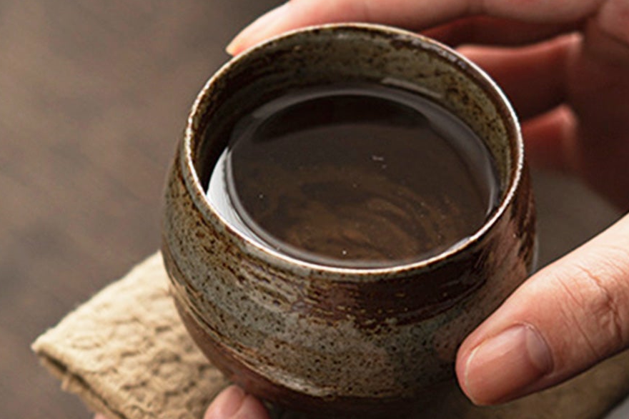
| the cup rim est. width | 2.5 in |
